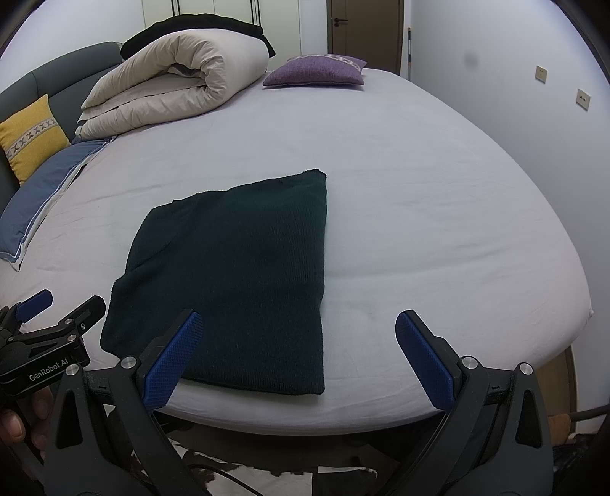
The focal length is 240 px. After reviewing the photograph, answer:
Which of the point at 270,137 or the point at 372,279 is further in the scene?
the point at 270,137

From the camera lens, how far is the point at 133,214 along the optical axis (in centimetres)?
40.5

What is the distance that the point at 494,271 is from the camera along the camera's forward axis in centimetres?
29.4

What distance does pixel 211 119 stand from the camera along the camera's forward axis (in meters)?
0.665

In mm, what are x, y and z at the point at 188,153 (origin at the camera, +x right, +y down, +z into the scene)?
(-305, -249, 535)

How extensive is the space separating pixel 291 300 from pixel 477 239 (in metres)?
0.343

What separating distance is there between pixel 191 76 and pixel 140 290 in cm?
82.7

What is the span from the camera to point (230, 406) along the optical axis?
20.9 cm

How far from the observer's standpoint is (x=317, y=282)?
0.254m

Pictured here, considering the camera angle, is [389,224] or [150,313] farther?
[389,224]

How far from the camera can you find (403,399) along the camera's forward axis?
0.208 meters

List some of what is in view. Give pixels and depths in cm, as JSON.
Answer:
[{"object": "sweater", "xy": [237, 282], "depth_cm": 25.8}, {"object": "purple cushion", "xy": [317, 70], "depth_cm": 76.0}]

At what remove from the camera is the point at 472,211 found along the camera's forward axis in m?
0.373

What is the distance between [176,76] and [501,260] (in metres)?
1.139

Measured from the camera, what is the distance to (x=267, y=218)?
321mm

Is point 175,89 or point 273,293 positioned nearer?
point 273,293

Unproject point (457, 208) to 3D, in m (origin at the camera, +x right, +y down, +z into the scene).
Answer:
(0.293, -0.074, 0.380)

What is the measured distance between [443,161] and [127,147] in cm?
101.3
